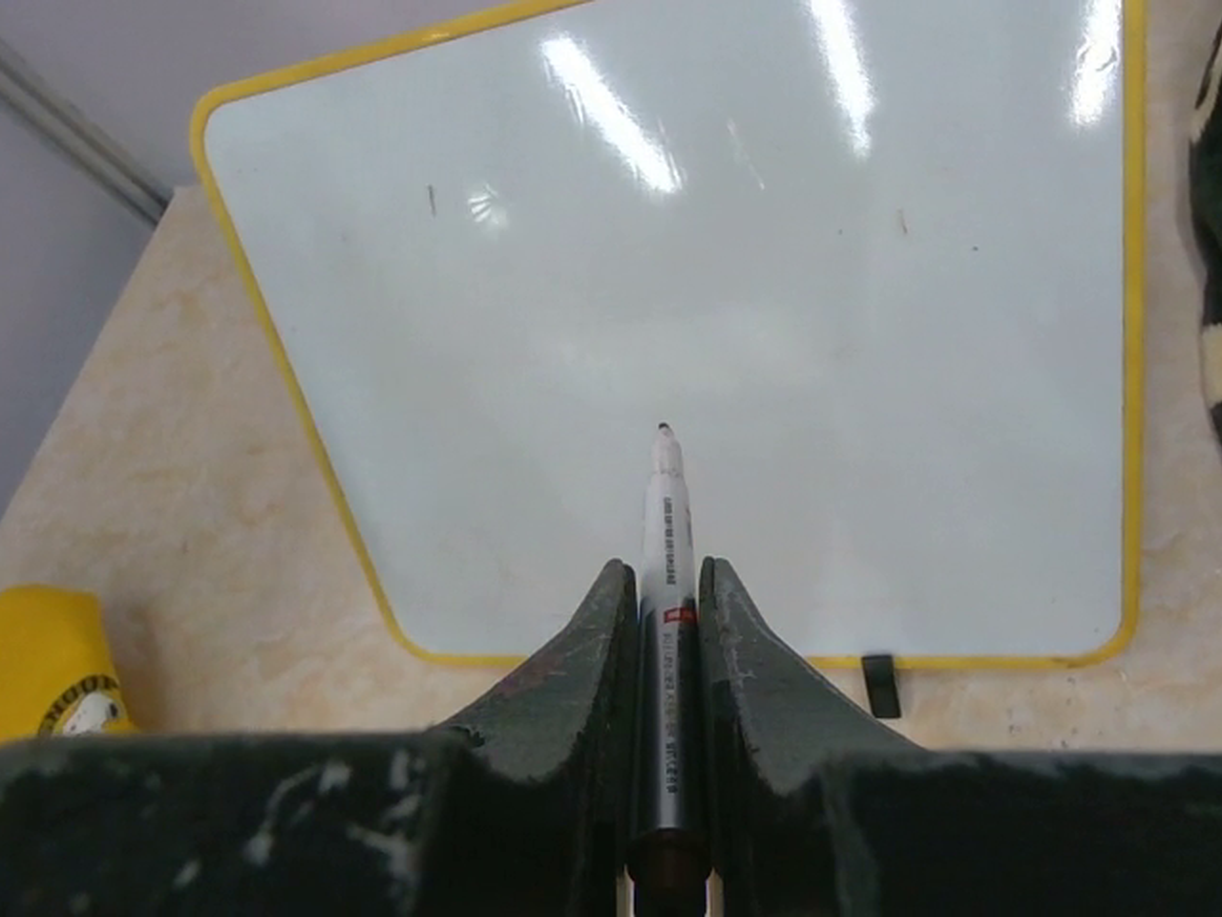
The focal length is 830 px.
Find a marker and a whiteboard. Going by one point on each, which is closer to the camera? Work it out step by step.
Marker: at (671, 791), depth ≈ 9.8 cm
Whiteboard: at (739, 220), depth ≈ 29.1 cm
Compare the depths: 9.8 < 29.1
Closer: marker
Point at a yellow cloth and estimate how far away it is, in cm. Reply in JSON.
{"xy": [8, 677], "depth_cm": 46.9}
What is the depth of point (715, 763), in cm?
9.5
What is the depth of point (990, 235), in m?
0.271
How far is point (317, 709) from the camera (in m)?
0.472
